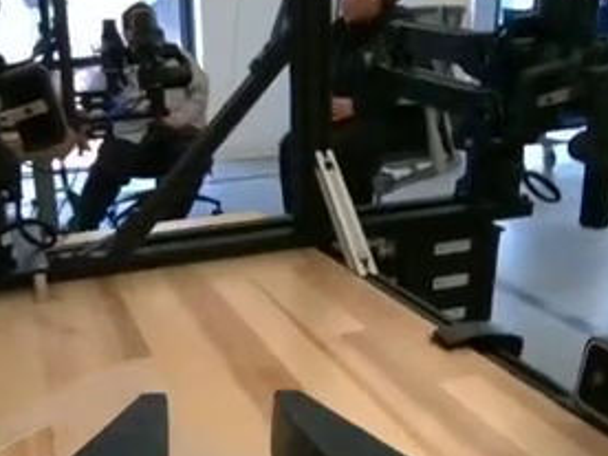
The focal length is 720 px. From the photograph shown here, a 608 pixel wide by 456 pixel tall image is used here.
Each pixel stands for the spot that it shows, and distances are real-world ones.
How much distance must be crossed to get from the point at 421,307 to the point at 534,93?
1.007 feet

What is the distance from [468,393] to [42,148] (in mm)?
367

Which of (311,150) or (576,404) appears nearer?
(576,404)

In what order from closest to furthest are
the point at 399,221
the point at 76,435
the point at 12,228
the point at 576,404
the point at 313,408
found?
the point at 313,408 → the point at 76,435 → the point at 576,404 → the point at 12,228 → the point at 399,221

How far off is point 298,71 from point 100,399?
43.7 cm

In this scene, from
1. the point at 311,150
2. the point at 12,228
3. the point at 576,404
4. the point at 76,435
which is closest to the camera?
the point at 76,435

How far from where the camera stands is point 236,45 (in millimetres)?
4533

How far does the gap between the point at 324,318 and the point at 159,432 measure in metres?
0.555

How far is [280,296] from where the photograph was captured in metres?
0.687

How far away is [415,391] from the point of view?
19.95 inches

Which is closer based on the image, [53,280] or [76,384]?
[76,384]

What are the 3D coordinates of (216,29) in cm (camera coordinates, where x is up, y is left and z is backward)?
(121.0, 54.9, -448.8)

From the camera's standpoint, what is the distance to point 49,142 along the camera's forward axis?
553 millimetres

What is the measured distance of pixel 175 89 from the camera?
7.087 feet

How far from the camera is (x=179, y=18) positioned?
4.441 meters

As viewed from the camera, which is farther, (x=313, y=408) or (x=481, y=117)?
(x=481, y=117)

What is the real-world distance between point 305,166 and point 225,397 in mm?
382

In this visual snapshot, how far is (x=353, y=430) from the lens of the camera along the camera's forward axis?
0.294 feet

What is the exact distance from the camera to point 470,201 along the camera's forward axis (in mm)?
922

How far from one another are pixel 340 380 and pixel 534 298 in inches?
102.73

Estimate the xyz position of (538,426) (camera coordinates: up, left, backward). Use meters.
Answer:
(-0.123, -0.142, -0.465)

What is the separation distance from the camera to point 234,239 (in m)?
0.818

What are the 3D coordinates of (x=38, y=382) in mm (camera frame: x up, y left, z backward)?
(-116, 200, -508)
